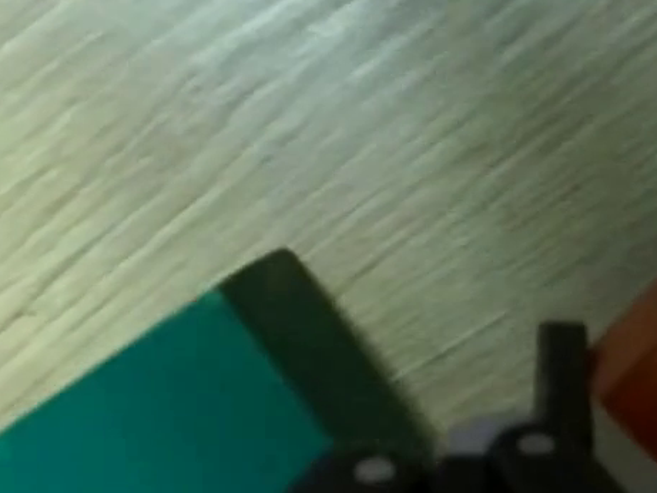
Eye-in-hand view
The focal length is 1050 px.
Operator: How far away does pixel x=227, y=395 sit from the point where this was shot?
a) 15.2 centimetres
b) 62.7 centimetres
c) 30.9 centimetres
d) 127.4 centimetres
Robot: a)
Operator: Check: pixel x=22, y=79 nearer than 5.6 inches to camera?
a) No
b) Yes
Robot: a)
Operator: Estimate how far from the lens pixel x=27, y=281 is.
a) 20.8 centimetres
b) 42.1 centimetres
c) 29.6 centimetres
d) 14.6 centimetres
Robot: a)
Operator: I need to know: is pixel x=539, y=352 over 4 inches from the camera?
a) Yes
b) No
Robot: a)
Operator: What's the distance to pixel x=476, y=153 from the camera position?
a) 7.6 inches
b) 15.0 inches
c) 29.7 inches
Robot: a)
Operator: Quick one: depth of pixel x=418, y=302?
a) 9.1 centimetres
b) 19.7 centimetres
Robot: b)
